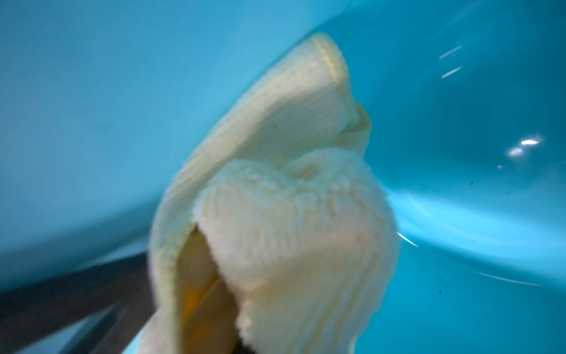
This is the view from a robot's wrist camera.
Guess how far the spot at pixel column 457, row 281 is from the lens.
Answer:
about 158 mm
What's the camera's distance to the spot at pixel column 311, row 14?
Answer:
about 58 mm
Pick the farther one: the spot at pixel column 312, row 16 or the spot at pixel column 451, row 229.
Answer:
the spot at pixel column 451, row 229
What distance is there between the spot at pixel column 311, row 14 and the spot at pixel column 451, row 229?
Answer:
about 177 mm
Need depth of the spot at pixel column 111, row 340 from the camera.
Answer:
about 70 mm
Checking: how far is the spot at pixel column 116, row 334 from my camera right now?
Answer:
about 71 mm
Q: distance between the spot at pixel column 111, row 340 and the spot at pixel column 116, row 334?
Answer:
about 2 mm
